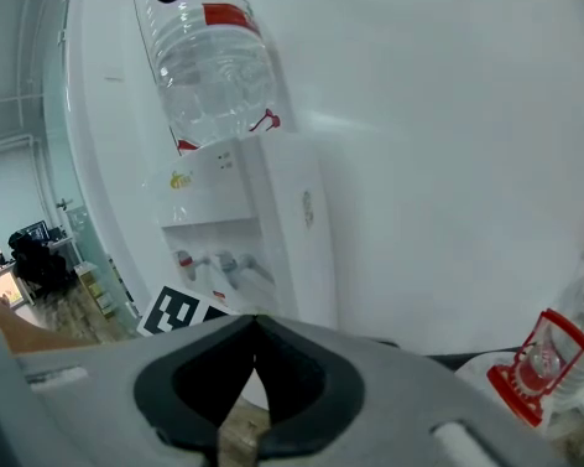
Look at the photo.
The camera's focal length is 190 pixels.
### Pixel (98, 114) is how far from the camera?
About 41.8 cm from the camera.

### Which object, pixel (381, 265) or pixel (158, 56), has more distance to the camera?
Pixel (381, 265).

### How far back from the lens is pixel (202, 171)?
Close to 22.2 cm.

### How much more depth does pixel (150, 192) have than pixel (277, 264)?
Estimated 4.0 cm.

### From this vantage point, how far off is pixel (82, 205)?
It's about 46.1 cm away.

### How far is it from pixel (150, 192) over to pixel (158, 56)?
I get 26.9 cm.

